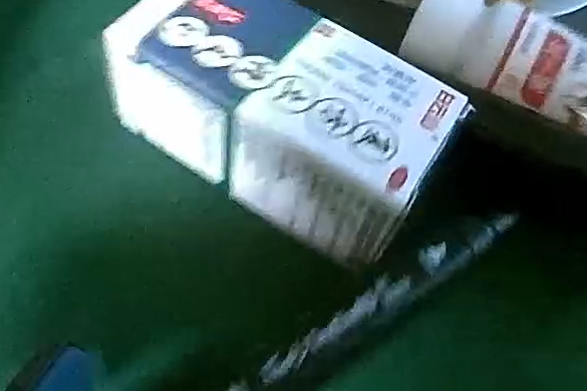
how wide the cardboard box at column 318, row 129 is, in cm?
4.5
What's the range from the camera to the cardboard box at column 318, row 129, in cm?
12.2
